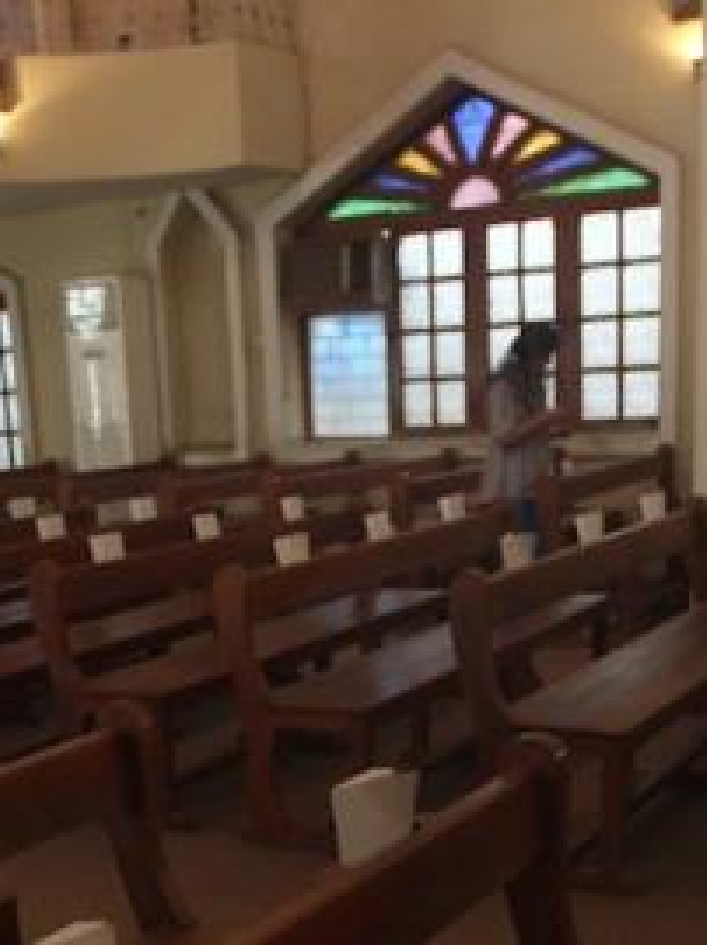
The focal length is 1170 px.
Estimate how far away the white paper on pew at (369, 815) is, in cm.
155.9
